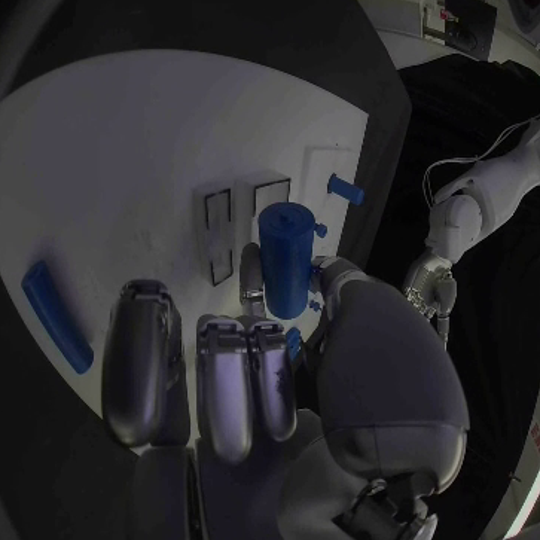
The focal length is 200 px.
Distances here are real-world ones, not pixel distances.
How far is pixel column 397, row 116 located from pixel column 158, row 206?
54.3 centimeters
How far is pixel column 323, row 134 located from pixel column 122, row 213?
19.6 centimeters
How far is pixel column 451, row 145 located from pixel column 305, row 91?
121.8 centimeters
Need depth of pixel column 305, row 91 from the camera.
15.5 centimeters
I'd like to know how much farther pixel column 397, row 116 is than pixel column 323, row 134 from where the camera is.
18.4 centimeters
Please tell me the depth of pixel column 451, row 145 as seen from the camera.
74.8 centimeters
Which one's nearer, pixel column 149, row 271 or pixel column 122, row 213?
Pixel column 122, row 213
